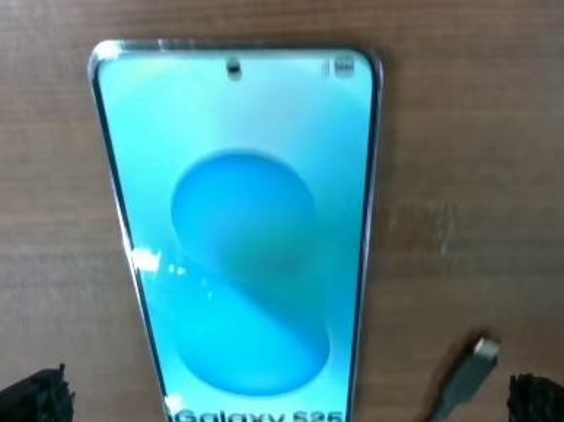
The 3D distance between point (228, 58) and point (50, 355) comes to 128 mm.
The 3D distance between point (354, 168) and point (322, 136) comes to 12 mm.
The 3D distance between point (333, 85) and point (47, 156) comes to 82 mm.
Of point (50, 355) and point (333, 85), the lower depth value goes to point (333, 85).
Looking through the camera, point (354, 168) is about 126 mm away.
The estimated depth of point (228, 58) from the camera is 114 mm.
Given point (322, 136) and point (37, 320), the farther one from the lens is point (37, 320).
